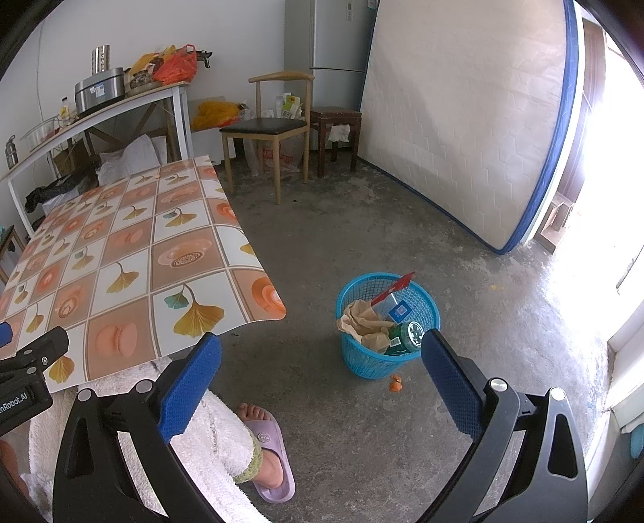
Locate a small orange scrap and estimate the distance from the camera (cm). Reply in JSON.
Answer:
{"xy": [395, 384], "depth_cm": 61.6}

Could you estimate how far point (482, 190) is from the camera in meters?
1.052

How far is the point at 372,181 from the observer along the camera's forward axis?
1.597 m

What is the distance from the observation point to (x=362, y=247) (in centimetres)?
107.1

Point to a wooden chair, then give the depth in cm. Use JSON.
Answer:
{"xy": [267, 128], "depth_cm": 110.3}

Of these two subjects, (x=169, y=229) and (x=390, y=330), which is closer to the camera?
(x=169, y=229)

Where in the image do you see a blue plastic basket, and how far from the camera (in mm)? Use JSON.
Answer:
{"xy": [364, 364], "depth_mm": 548}

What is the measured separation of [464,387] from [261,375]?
66.4 cm

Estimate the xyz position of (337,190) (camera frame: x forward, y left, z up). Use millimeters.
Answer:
(1464, -116, 466)

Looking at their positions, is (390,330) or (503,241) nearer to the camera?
(390,330)

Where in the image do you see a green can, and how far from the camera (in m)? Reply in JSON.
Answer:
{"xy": [404, 336], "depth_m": 0.476}

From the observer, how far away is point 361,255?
103.0 centimetres

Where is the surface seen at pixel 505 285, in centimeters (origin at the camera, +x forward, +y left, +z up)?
(91.0, -86.8, -9.1)

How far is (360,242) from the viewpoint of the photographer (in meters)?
1.092

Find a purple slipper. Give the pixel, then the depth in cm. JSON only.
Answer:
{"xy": [266, 437], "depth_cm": 44.8}

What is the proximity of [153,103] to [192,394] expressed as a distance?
212.6 centimetres

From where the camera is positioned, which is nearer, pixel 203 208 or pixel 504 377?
pixel 203 208

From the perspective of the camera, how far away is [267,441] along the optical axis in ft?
1.444

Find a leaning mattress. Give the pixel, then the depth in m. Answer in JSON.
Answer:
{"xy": [462, 120], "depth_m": 1.004}

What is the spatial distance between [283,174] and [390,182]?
0.743 m

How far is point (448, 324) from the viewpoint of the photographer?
772mm

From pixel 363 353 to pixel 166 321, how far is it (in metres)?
0.384

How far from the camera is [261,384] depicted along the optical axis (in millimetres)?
619
